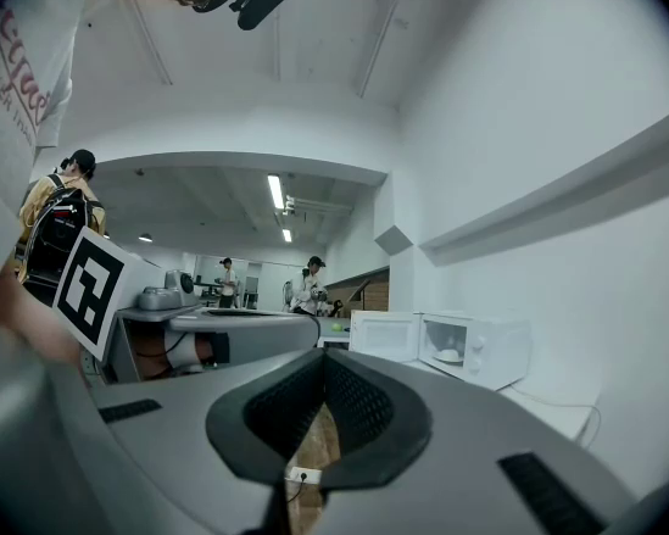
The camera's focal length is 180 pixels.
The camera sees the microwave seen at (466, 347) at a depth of 58 cm.
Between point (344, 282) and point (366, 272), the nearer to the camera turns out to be point (366, 272).
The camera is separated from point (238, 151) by 127 cm.
